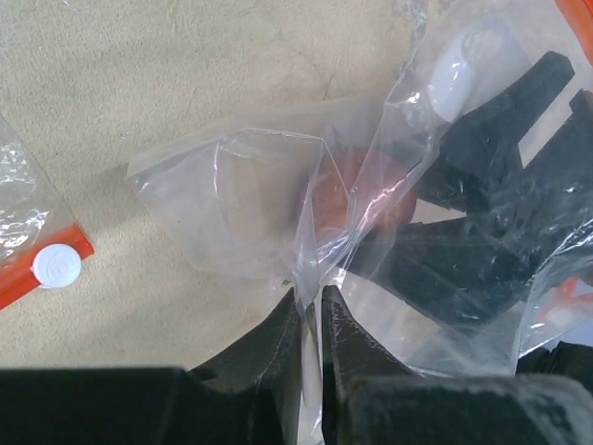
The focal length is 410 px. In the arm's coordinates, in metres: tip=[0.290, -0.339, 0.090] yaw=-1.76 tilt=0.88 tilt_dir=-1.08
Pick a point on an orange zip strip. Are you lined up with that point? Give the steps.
Orange zip strip: pixel (14, 279)
Where the gripper would land, going straight down: (212, 238)
Gap right in the image ≈ -0.079 m
Gap up in the image ≈ 0.009 m (measured parallel to the ground, though from here the point appears below the landing spot)
Image right, in the arm's axes = (cos(yaw), sin(yaw)) = (cos(-1.76), sin(-1.76)) = (-0.188, -0.982)
Image up, in the arm's axes = (-sin(yaw), cos(yaw)) = (0.982, -0.188)
Move = gap right × image right + gap up × image up = -0.079 × (-0.188, -0.982) + 0.009 × (0.982, -0.188) = (0.024, 0.076) m
New position = tip + move = (0.290, -0.339) + (0.024, 0.076) = (0.314, -0.263) m
Distance to move = √(0.024² + 0.076²) = 0.080 m
Lined up (within 0.02 m)? 0.080 ≥ 0.02, so no
